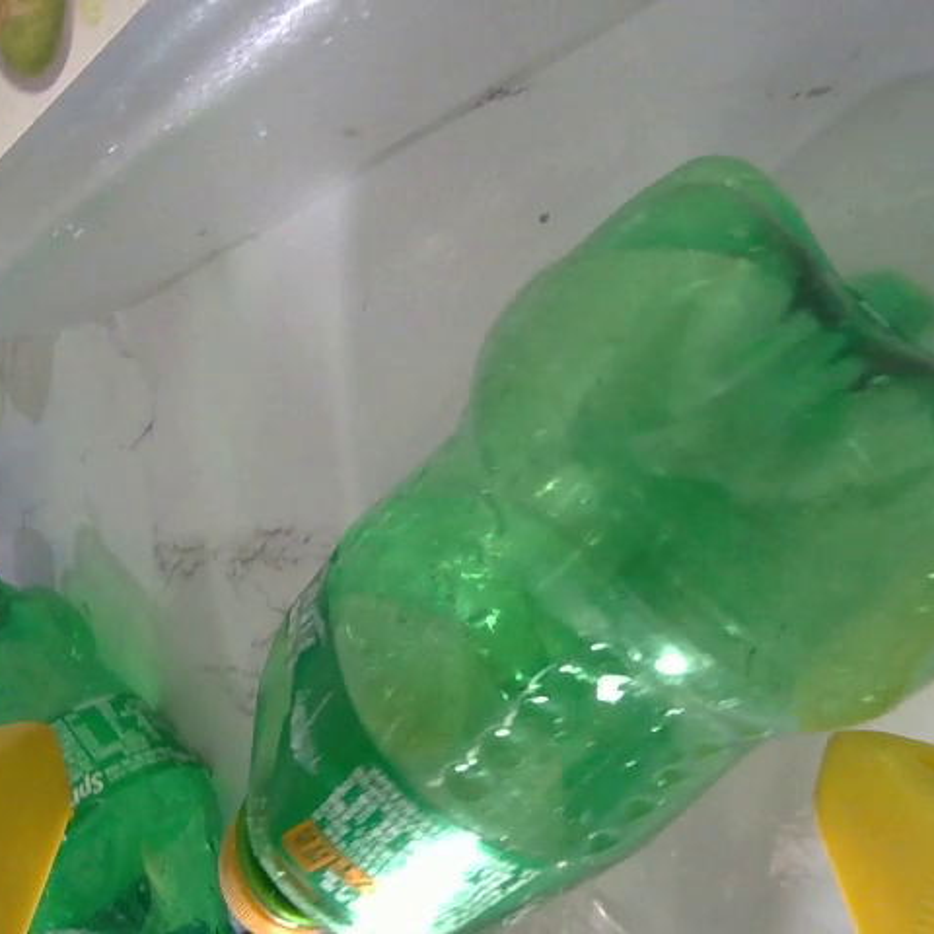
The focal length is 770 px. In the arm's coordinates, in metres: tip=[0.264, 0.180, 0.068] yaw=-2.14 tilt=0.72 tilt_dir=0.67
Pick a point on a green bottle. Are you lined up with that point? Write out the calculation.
Green bottle: at (652, 563)
Where the gripper would land if it went straight down: (442, 769)
Offset right in the image ≈ 0.022 m
Offset up in the image ≈ 0.030 m
Image right, in the arm's axes = (cos(yaw), sin(yaw)) = (cos(-2.14), sin(-2.14)) = (-0.539, -0.842)
Image up, in the arm's axes = (-sin(yaw), cos(yaw)) = (0.842, -0.539)
Move = offset right × image right + offset up × image up = 0.022 × (-0.539, -0.842) + 0.030 × (0.842, -0.539) = (0.013, -0.035) m
Goal = tip + move = (0.264, 0.180) + (0.013, -0.035) = (0.277, 0.145) m
Length of the move = √(0.013² + (-0.035)²) = 0.037 m
Lined up (within 0.02 m)? 0.037 ≥ 0.02, so no
